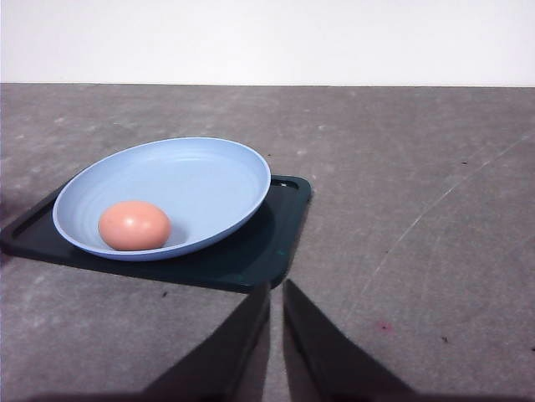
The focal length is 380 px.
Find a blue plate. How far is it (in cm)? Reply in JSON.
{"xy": [209, 183], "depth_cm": 39.9}
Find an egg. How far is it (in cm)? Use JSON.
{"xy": [130, 225], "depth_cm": 29.5}
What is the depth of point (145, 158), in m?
0.43
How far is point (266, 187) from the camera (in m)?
0.34
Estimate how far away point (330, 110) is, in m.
0.59
